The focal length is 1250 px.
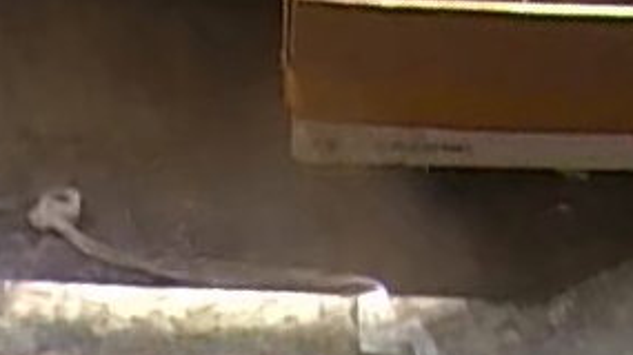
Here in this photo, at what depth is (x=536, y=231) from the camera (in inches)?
53.16

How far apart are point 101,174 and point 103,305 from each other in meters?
0.196

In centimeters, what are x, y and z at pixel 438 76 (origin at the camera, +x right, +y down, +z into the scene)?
(13.0, -10.7, 132.7)

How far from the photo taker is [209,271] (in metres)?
1.300

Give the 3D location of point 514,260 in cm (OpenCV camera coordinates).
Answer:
(21.0, 8.8, 133.2)

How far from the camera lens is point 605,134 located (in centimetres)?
135.4

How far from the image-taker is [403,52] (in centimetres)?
130.7

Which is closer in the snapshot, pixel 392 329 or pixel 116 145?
pixel 392 329

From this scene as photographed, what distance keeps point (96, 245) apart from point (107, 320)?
10.2 centimetres

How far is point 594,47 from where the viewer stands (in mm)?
1274

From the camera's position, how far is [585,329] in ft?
4.145

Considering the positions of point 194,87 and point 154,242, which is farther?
point 194,87

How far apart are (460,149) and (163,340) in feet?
1.294

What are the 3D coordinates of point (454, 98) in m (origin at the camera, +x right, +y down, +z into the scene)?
(0.148, -0.085, 1.346)

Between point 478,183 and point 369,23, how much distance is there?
0.799 feet

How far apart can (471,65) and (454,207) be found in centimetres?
16.7

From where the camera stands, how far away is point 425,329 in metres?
1.249

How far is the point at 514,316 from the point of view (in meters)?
1.268

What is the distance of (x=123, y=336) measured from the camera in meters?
1.247

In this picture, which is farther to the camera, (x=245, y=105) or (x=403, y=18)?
(x=245, y=105)

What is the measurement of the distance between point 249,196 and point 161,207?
95 mm
